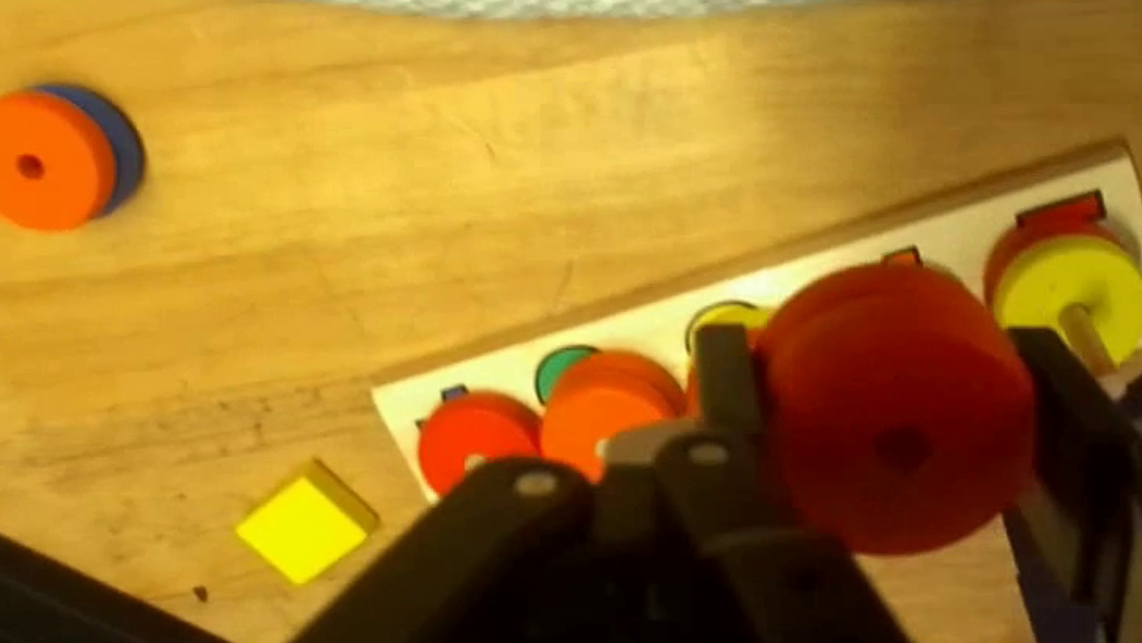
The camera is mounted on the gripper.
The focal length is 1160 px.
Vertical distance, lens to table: 0.29 metres
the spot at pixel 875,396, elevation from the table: 0.16 metres
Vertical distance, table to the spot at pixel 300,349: 0.00 metres
